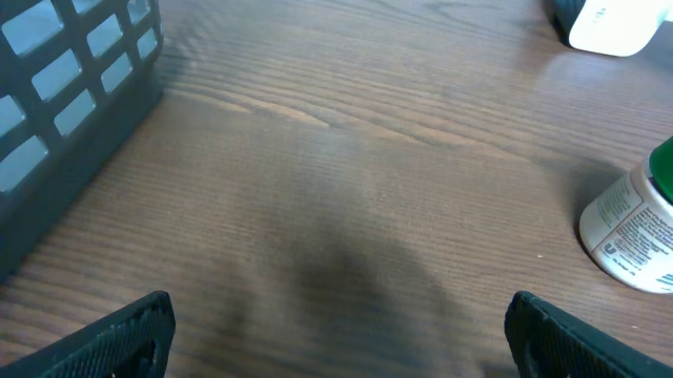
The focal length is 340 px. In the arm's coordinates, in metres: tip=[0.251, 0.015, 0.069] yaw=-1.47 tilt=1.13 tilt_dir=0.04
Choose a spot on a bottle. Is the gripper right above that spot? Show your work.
Bottle: pixel (627, 216)
Where the gripper would land: (314, 368)
Gap right in the image ≈ 0.172 m
Gap up in the image ≈ 0.074 m
Image right, in the arm's axes = (cos(yaw), sin(yaw)) = (cos(-1.47), sin(-1.47)) = (0.101, -0.995)
Image up, in the arm's axes = (-sin(yaw), cos(yaw)) = (0.995, 0.101)
Move = gap right × image right + gap up × image up = 0.172 × (0.101, -0.995) + 0.074 × (0.995, 0.101) = (0.091, -0.164) m
Goal = tip + move = (0.251, 0.015) + (0.091, -0.164) = (0.342, -0.149) m
Length of the move = √(0.091² + (-0.164)²) = 0.188 m
Lined up (within 0.02 m)? 0.188 ≥ 0.02, so no
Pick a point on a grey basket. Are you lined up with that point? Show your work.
Grey basket: pixel (80, 45)
Where the gripper would land: (314, 368)
Gap right in the image ≈ -0.121 m
Gap up in the image ≈ 0.117 m
Image right, in the arm's axes = (cos(yaw), sin(yaw)) = (cos(-1.47), sin(-1.47)) = (0.101, -0.995)
Image up, in the arm's axes = (-sin(yaw), cos(yaw)) = (0.995, 0.101)
Move = gap right × image right + gap up × image up = -0.121 × (0.101, -0.995) + 0.117 × (0.995, 0.101) = (0.104, 0.132) m
Goal = tip + move = (0.251, 0.015) + (0.104, 0.132) = (0.355, 0.147) m
Length of the move = √(0.104² + 0.132²) = 0.168 m
Lined up (within 0.02 m)? 0.168 ≥ 0.02, so no
